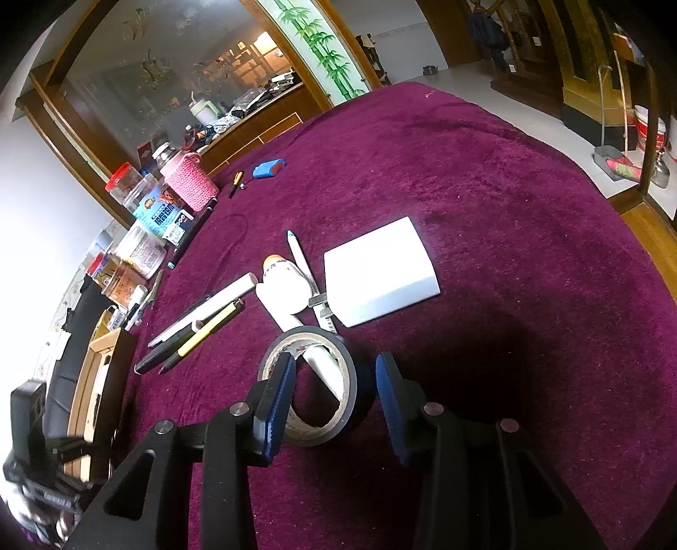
Estimate depth: the point at (385, 173). Give it in centimeters. Answer: About 23.4 centimeters.
I want to know how far the point at (551, 319) is from the point at (385, 173). Give it in centimeters. Answer: About 20.0 centimeters, straight-line.
How do the point at (439, 285) and the point at (270, 185) compare, which is closer to the camera? Answer: That's the point at (439, 285).
What is the Euclidean distance between the point at (439, 285) and the point at (372, 347) in centimeters? Answer: Roughly 5.1 centimeters in a straight line.
From the camera, how far is the point at (413, 105) in centimeters? Answer: Roughly 31.5 centimeters from the viewpoint.
Does the gap between the lens and the point at (551, 319) exceed 20 centimeters? Return a boolean. Answer: false
Farther one, the point at (372, 347) or the point at (138, 249)? Answer: The point at (138, 249) lies farther out.
